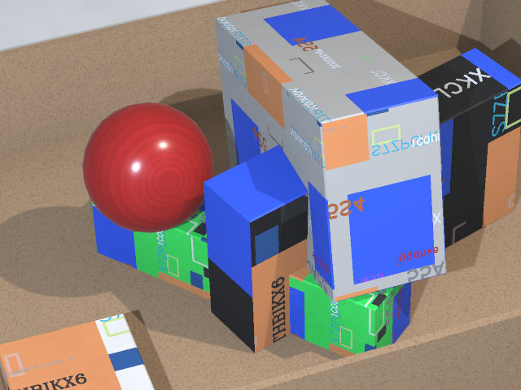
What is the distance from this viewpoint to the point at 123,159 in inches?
37.45

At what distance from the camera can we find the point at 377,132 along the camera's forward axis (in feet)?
2.990

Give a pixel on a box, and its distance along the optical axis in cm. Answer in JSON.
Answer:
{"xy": [339, 140], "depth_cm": 90.6}

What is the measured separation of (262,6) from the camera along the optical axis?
111.2 cm

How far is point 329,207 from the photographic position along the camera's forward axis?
0.919 meters

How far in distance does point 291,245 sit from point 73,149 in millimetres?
212

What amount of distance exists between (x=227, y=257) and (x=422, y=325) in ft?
0.376

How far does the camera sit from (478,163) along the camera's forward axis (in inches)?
40.14

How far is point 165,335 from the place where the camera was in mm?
998

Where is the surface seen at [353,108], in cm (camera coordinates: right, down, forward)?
(4.5, -4.2, 91.0)

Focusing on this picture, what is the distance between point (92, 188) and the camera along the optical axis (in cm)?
96.6

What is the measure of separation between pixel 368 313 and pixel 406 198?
6.3cm

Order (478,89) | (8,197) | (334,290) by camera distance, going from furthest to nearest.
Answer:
(8,197)
(478,89)
(334,290)

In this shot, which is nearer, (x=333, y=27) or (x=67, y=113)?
(x=333, y=27)

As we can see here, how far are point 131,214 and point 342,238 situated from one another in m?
0.111

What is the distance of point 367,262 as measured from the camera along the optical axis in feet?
3.084

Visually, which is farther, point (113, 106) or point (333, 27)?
point (113, 106)

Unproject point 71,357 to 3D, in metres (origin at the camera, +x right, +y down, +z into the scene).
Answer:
(-0.095, 0.082, 0.949)
